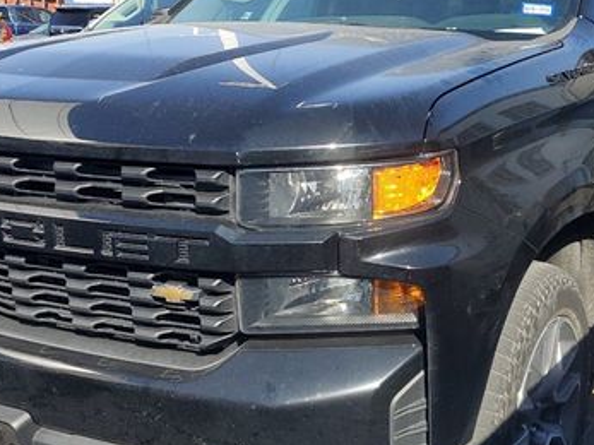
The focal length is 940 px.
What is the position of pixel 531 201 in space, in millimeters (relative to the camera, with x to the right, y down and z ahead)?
(610, -56, 2423)

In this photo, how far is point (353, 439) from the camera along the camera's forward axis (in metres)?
2.06

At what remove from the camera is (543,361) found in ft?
8.72

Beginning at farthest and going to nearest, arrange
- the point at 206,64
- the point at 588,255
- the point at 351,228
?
the point at 588,255 → the point at 206,64 → the point at 351,228

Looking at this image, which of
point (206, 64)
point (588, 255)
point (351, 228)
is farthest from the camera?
point (588, 255)

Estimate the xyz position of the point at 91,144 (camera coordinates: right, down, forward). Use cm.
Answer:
(-47, -18, 221)

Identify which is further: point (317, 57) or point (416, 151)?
point (317, 57)

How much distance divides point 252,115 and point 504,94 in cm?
70

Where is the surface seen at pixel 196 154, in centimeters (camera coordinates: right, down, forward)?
(-22, -15, 210)

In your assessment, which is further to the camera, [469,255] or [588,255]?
[588,255]

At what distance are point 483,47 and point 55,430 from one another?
162 cm

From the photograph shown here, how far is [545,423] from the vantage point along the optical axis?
278 cm

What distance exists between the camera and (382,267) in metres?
2.05

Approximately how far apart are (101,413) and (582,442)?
6.33ft

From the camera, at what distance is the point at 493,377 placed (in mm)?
2341

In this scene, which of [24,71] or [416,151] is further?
[24,71]

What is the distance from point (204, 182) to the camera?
2124 mm

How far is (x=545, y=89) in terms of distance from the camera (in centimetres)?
264

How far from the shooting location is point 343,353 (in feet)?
6.83

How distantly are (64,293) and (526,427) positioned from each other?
1310mm

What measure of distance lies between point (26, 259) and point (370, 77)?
0.98 meters

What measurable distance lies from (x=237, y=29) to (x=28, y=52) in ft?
2.38

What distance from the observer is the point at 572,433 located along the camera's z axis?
2979 mm
